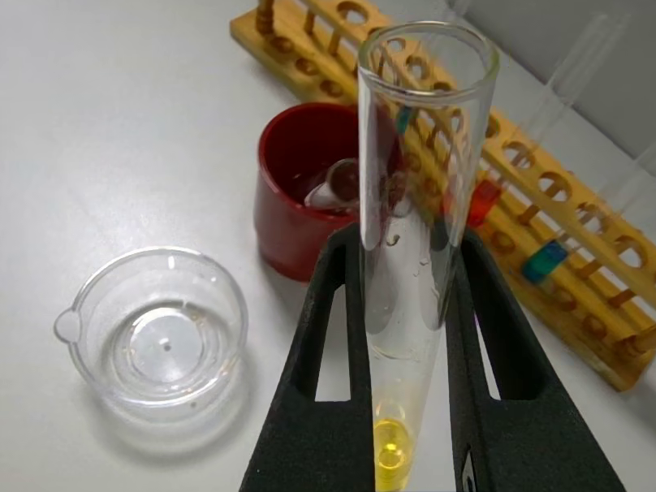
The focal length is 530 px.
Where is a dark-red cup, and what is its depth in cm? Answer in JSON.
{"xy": [308, 140], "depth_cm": 32.1}
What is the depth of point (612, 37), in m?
0.249
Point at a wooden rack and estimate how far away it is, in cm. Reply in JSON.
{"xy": [622, 304], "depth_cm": 38.8}
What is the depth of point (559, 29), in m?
0.478
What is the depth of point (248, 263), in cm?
34.5
